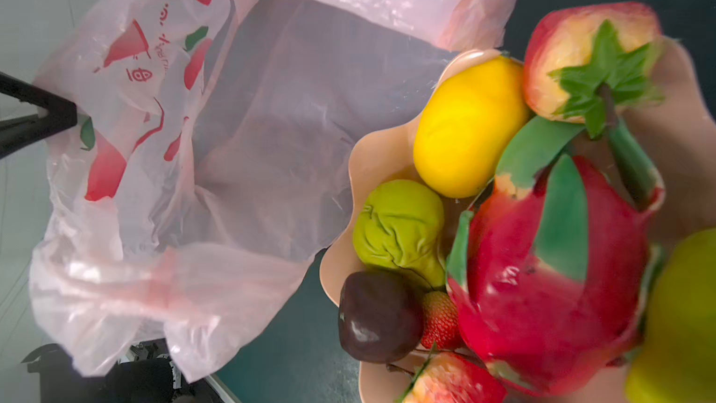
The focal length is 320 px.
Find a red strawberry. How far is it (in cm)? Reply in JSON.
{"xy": [440, 311], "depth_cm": 21.7}
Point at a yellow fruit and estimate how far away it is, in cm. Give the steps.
Pixel: (477, 112)
Edge pixels: (432, 98), (506, 145)
Apparent size = sqrt((506 - 432)^2 + (145 - 98)^2) = 88 px
Physical size: about 5.1 cm
Distance from the camera = focal length * physical size / apparent size = 320 * 5.1 / 88 = 18.5 cm
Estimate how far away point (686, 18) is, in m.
0.206
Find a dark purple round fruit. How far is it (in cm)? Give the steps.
Pixel: (381, 307)
Edge pixels: (339, 316), (422, 316)
Apparent size = 422 - 339 = 83 px
Physical size: about 5.4 cm
Distance from the camera = focal length * physical size / apparent size = 320 * 5.4 / 83 = 20.8 cm
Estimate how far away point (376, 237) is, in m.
0.213
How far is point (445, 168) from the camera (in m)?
0.199
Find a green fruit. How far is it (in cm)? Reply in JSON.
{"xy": [711, 352], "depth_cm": 11.0}
